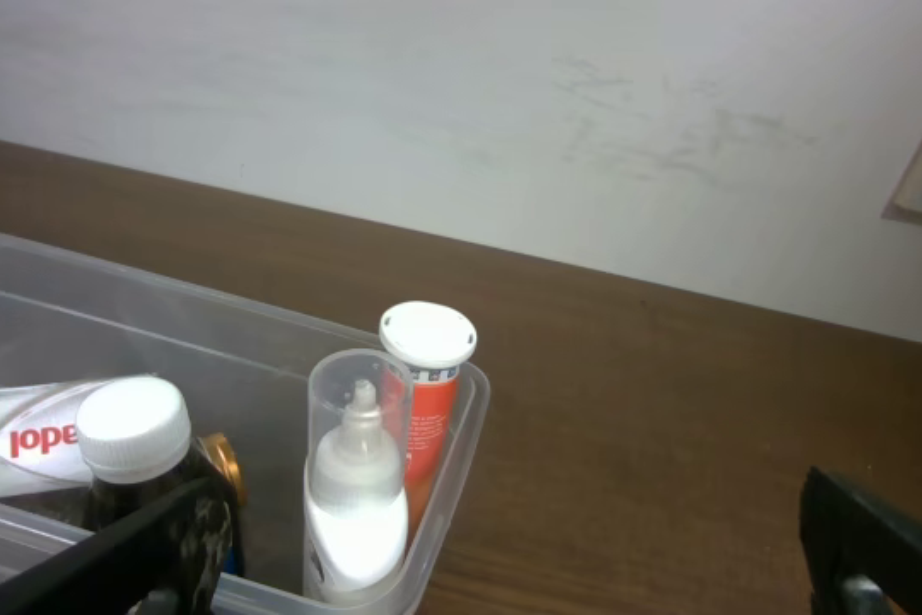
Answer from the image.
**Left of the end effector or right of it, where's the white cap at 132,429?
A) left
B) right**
A

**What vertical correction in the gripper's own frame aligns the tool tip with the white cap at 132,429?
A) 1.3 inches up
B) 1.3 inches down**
B

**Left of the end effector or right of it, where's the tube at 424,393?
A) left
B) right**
A

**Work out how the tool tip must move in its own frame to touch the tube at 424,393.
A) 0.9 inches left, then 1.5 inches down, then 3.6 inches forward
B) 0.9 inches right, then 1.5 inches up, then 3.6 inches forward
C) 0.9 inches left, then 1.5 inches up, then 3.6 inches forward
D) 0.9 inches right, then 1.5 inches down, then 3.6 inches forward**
A

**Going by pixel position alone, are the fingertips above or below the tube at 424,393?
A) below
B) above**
A

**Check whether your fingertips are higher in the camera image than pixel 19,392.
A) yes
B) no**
B

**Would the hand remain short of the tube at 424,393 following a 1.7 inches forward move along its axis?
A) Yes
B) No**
A

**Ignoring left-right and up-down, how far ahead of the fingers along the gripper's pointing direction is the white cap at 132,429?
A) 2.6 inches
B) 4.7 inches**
A

